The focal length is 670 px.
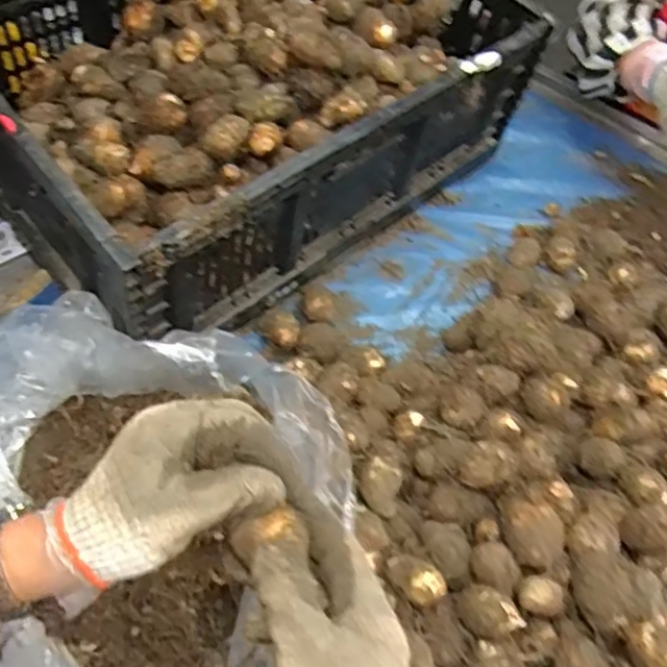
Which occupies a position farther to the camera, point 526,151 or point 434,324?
point 526,151

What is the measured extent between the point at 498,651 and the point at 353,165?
448 millimetres

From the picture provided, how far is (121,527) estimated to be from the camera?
0.340 meters

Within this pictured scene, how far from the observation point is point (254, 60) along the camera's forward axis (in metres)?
0.737

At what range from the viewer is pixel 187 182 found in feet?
2.187

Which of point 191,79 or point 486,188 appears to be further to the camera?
point 486,188

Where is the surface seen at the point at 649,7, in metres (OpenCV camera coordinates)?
(0.402, -0.416, 0.861)

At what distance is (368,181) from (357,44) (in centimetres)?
15.4

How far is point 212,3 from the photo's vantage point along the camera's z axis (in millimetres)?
755

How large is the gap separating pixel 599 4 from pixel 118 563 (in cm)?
90.2

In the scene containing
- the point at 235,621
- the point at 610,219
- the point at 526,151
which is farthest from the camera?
the point at 526,151

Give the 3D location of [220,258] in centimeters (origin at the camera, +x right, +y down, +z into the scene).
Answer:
(-11.1, -7.3, 64.4)

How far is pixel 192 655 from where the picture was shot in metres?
0.521

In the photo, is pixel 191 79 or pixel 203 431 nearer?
pixel 203 431

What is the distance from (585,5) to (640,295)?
41.8cm

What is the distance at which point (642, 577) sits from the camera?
51.1 cm

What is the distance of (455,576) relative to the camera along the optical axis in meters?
0.550

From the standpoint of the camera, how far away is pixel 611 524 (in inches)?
22.35

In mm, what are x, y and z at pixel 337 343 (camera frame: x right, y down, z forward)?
(3, 10, 720)

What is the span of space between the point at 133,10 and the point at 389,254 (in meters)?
0.425

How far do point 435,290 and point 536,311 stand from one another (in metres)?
0.120

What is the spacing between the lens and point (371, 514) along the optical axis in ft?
1.962

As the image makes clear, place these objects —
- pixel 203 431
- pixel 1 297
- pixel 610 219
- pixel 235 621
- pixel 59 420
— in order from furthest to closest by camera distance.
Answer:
1. pixel 610 219
2. pixel 1 297
3. pixel 59 420
4. pixel 235 621
5. pixel 203 431
